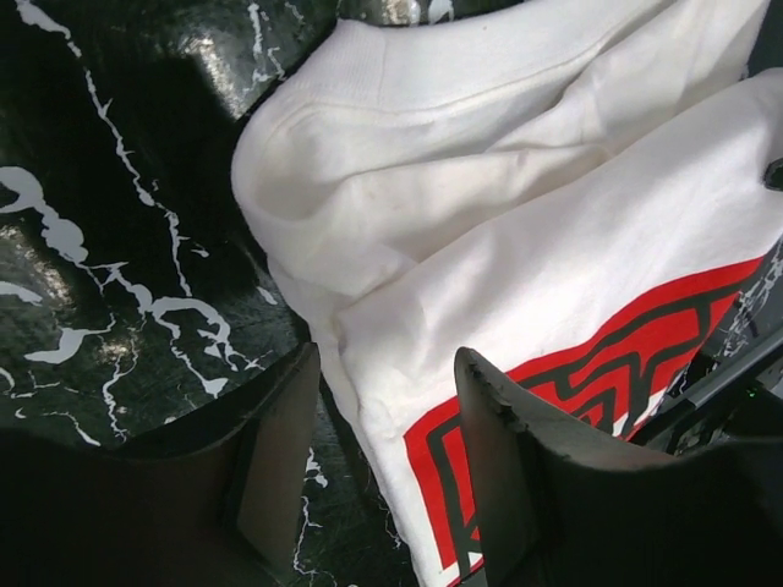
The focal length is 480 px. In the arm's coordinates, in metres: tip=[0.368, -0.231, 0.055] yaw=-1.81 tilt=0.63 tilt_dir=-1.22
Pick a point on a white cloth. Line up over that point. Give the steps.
White cloth: at (523, 184)
Going straight down, the gripper lands at: (382, 354)
Offset right in the image ≈ 0.074 m
Offset up in the image ≈ 0.039 m
Image right, in the arm's axes = (cos(yaw), sin(yaw)) = (cos(-1.81), sin(-1.81)) = (-0.237, -0.972)
Image up, in the arm's axes = (-sin(yaw), cos(yaw)) = (0.972, -0.237)
Move = offset right · image right + offset up · image up = 0.074 · (-0.237, -0.972) + 0.039 · (0.972, -0.237) = (0.020, -0.081) m
Goal = tip + move = (0.368, -0.231) + (0.020, -0.081) = (0.388, -0.312) m
Length of the move = √(0.020² + (-0.081)²) = 0.083 m
Lined up before the move (within 0.02 m)? 0.083 ≥ 0.02, so no
